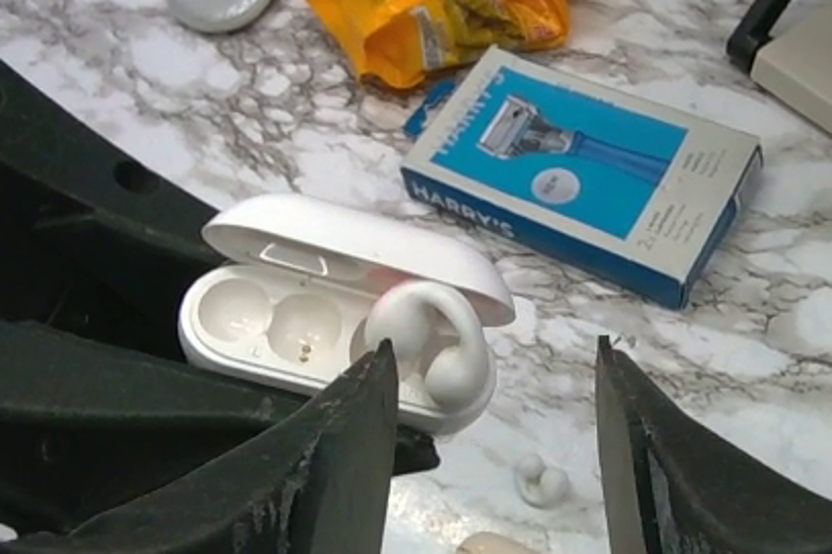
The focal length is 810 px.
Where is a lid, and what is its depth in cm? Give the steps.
Pixel: (297, 232)
Edges: (217, 214), (508, 289)
Span in pixels = √((508 - 217)² + (289 - 214)²) = 301 px
Real span ≈ 6.0 cm
Depth = focal length · real span / span in pixels = 810 · 6.0 / 301 = 16.1 cm
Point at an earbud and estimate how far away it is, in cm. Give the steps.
Pixel: (401, 317)
Edges: (385, 295), (488, 381)
Span in pixels = √((488 - 385)² + (381 - 295)²) = 134 px
Real span ≈ 2.8 cm
Depth = focal length · real span / span in pixels = 810 · 2.8 / 134 = 16.9 cm
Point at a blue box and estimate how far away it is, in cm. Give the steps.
Pixel: (610, 180)
Edges: (441, 106), (729, 229)
Span in pixels = √((729 - 441)² + (229 - 106)²) = 313 px
Real span ≈ 19.6 cm
Depth = focal length · real span / span in pixels = 810 · 19.6 / 313 = 50.7 cm
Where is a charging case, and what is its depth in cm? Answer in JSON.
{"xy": [272, 317], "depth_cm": 16.6}
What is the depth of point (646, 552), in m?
0.09
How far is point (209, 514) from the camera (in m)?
0.08
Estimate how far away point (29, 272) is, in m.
0.17
